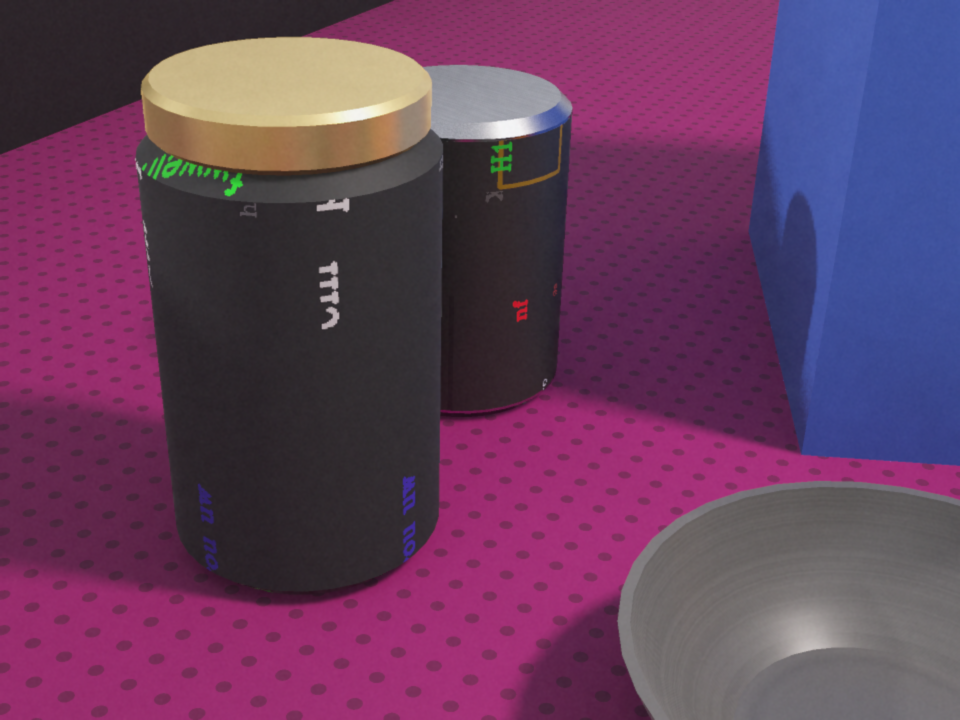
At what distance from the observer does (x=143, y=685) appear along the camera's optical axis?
1.114 ft

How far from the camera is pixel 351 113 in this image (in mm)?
308

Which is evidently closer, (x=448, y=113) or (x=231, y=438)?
(x=231, y=438)

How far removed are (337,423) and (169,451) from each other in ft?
0.203

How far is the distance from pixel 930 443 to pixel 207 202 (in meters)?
0.263

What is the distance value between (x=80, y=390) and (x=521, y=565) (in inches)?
7.41

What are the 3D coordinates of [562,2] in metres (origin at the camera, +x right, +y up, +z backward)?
(0.066, 0.285, -1.024)

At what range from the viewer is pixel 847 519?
1.189ft

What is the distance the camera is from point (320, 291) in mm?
322

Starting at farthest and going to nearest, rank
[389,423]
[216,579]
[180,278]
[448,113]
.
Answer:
1. [448,113]
2. [216,579]
3. [389,423]
4. [180,278]

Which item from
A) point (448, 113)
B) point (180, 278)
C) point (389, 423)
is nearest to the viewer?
point (180, 278)

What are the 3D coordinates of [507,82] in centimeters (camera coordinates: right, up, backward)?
(1.0, 9.7, -45.0)

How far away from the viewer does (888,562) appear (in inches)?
14.18

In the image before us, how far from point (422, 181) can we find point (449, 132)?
0.278 feet

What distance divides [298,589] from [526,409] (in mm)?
133

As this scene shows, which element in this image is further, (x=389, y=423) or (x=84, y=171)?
(x=84, y=171)

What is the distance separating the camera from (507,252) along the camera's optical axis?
1.414 feet

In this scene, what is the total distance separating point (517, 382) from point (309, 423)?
133 millimetres

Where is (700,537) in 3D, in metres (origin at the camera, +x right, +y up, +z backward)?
(0.060, -0.048, -0.348)

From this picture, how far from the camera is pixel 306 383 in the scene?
333 millimetres

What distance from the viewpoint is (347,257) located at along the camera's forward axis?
320mm

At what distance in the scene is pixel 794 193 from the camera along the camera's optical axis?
19.50 inches
